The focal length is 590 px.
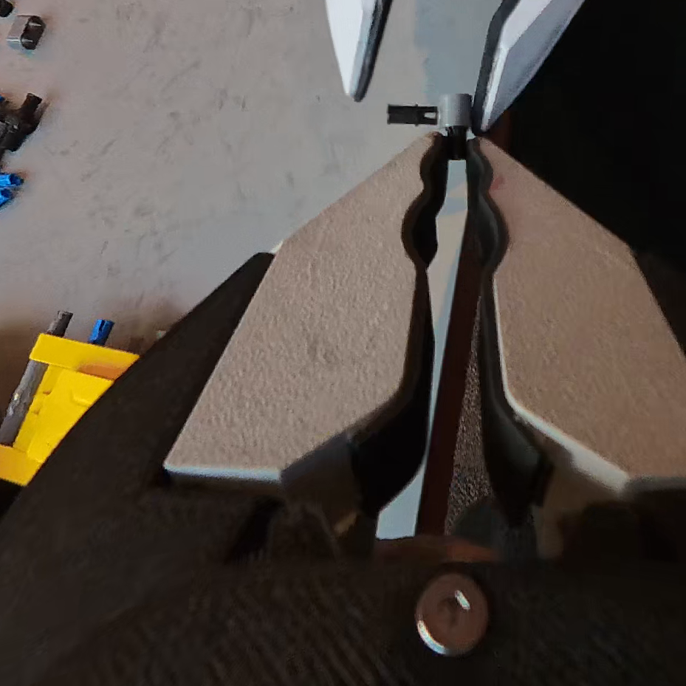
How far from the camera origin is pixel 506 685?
52 mm

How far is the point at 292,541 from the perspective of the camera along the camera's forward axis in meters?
0.066

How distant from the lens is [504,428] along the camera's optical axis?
73 mm

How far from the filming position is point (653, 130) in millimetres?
262

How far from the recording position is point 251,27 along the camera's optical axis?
0.720ft

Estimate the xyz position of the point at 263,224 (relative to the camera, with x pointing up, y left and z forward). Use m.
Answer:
(0.042, 0.025, 0.207)

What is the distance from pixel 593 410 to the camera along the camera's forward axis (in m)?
0.070

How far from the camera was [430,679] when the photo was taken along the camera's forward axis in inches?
2.09

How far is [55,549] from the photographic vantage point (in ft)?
0.232

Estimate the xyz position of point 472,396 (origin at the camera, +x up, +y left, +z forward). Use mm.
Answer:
(-15, -41, 186)

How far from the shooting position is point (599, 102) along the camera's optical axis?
273mm
